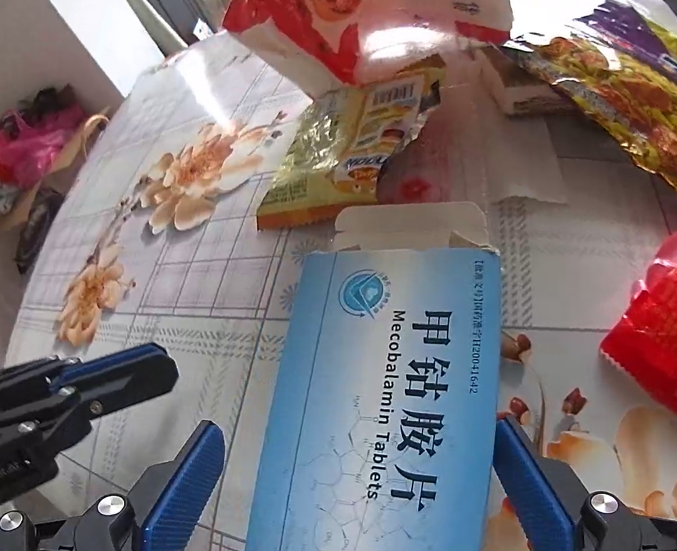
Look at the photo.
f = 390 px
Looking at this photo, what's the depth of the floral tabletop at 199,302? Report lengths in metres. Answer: Approximately 0.190 metres.
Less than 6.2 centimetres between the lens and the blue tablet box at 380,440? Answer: no
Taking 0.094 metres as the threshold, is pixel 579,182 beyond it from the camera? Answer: yes
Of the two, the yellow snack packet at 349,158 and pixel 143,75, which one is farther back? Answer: Pixel 143,75, it's more distant.
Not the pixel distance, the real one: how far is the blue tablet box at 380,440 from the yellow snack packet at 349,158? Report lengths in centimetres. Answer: Looks like 13.4 centimetres.
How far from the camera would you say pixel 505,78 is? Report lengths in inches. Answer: It's roughly 7.1 inches from the lens.
